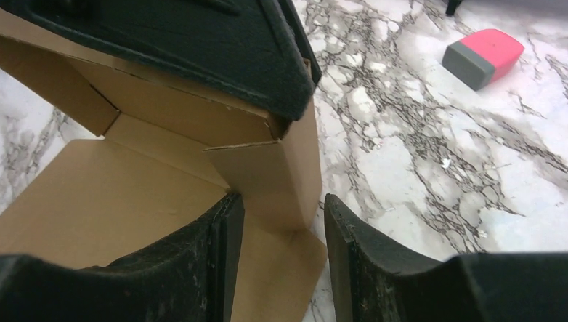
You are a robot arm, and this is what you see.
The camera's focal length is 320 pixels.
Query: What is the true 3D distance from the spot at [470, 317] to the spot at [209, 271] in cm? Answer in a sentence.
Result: The distance of the spot at [470, 317] from the spot at [209, 271] is about 7.7 cm.
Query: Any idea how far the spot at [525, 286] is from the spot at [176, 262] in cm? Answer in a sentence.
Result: Taking depth into account, the spot at [525, 286] and the spot at [176, 262] are 6.5 cm apart.
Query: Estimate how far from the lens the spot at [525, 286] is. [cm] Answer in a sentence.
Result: The spot at [525, 286] is at a depth of 3.1 cm.
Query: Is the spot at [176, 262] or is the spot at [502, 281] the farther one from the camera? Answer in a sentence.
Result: From the camera's viewpoint, the farther of the spot at [176, 262] and the spot at [502, 281] is the spot at [176, 262].
